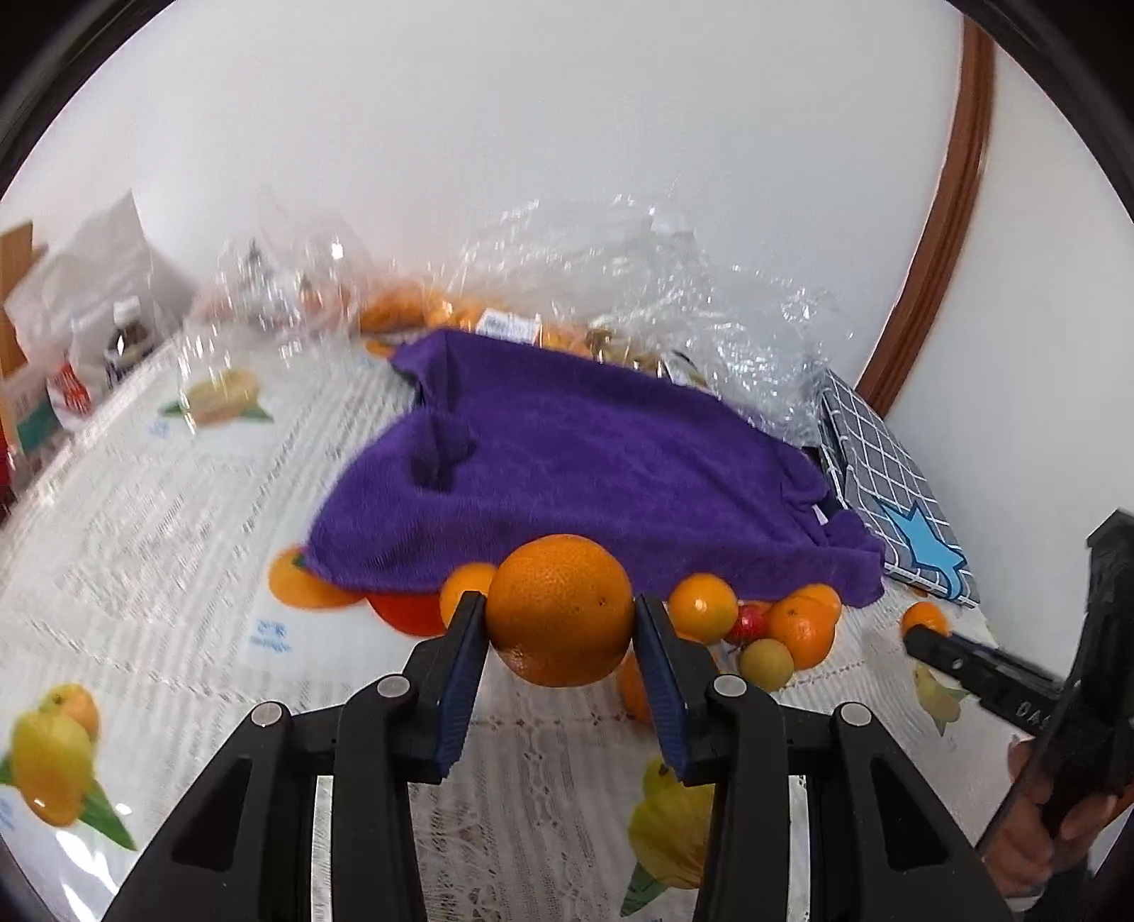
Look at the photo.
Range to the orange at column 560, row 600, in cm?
10.5 cm
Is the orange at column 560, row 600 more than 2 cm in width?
Yes
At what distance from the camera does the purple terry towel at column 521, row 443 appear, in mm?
281 mm
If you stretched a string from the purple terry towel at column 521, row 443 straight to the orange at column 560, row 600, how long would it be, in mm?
187 mm
